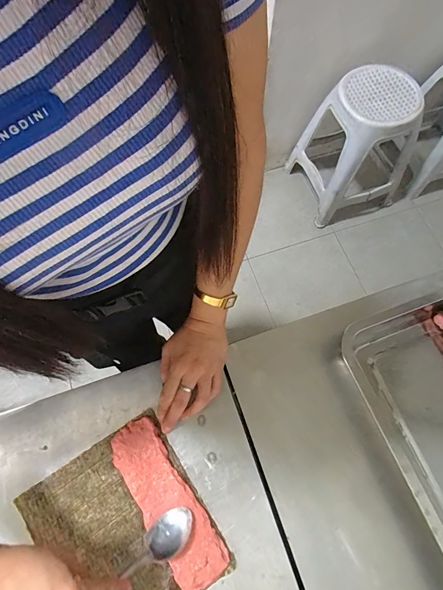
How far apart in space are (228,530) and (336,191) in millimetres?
1128

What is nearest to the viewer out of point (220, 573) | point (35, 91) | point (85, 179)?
point (35, 91)

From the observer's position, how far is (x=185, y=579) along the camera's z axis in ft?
1.202

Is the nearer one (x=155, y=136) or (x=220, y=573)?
(x=155, y=136)

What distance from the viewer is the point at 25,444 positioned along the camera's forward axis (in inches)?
16.60

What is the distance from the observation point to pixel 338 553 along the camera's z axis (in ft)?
1.266

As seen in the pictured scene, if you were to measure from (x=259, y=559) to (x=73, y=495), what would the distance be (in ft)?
0.757

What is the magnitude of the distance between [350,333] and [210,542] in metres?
0.296

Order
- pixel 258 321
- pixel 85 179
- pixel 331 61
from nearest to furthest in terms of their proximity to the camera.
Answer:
pixel 85 179 → pixel 258 321 → pixel 331 61

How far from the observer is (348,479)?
16.32 inches

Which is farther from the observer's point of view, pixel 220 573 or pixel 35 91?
pixel 220 573

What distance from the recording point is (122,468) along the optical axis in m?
0.401

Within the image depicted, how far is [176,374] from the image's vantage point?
1.365 ft

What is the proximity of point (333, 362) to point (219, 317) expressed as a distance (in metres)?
0.190

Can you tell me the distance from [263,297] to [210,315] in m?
0.908

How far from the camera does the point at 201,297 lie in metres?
0.423

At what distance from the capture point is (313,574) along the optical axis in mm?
377

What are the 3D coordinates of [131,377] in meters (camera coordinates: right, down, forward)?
(-0.121, 0.112, 0.450)

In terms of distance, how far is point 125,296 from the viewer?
13.75 inches

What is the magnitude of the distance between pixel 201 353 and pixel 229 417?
0.091 metres

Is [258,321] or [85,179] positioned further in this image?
[258,321]

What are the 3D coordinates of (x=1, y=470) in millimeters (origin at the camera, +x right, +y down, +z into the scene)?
(-271, 216, 411)

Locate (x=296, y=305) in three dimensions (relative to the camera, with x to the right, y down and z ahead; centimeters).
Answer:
(29.1, 4.0, 130.1)
